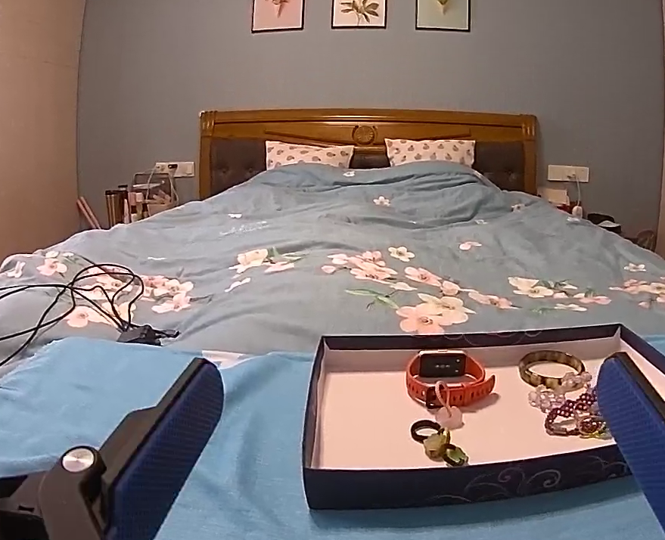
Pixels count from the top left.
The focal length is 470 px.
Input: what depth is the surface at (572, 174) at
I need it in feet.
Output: Approximately 7.6 ft
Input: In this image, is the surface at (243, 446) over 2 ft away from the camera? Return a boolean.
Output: False
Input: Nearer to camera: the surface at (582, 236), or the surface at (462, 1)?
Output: The surface at (582, 236)
